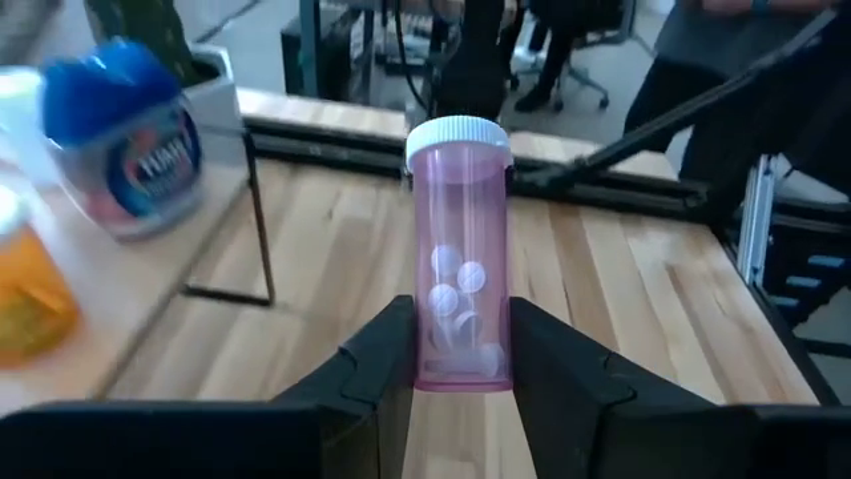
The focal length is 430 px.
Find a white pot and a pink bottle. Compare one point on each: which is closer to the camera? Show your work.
White pot: pixel (214, 107), depth: about 41.9 cm
Pink bottle: pixel (459, 152), depth: about 10.3 cm
Compare the depths: 10.3 < 41.9
Closer: pink bottle
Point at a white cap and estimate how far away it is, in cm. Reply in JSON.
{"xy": [447, 128], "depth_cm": 10.4}
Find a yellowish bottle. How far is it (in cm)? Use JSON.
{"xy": [40, 312], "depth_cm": 18.4}
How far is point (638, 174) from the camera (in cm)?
61.5
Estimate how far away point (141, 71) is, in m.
0.208
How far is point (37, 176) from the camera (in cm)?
26.0
